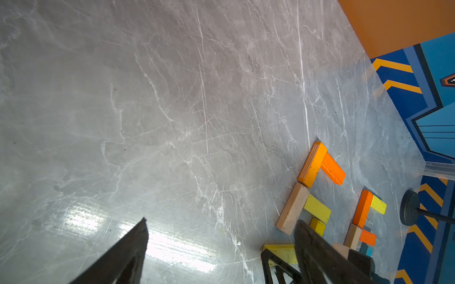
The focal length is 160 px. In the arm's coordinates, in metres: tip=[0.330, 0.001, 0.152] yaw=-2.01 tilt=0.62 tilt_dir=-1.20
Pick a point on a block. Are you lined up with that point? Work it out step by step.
Block: at (299, 195)
Spot straight below the gripper: (178, 176)
Gap right in the image: about 0.221 m
Gap up in the image: about -0.055 m
Image right, in the arm's axes = (cos(yaw), sin(yaw)) = (cos(-2.01), sin(-2.01)) = (-0.425, -0.905)
Image up, in the arm's axes = (-sin(yaw), cos(yaw)) = (0.905, -0.425)
Move = gap right * image right + gap up * image up = 0.221 * (-0.425, -0.905) + (-0.055) * (0.905, -0.425) = (-0.144, -0.177) m
New position = tip + move = (0.330, 0.001) + (-0.144, -0.177) = (0.186, -0.176) m
Distance to move = sqrt((-0.144)^2 + (-0.177)^2) = 0.228 m
Lined up (within 0.02 m)? 0.228 >= 0.02, so no
